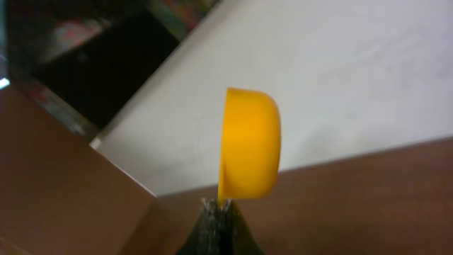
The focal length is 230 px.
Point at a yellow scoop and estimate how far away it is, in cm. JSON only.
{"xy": [250, 134], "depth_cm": 9.5}
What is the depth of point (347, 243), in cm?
35.6
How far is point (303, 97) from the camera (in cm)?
42.6
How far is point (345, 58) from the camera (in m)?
0.353
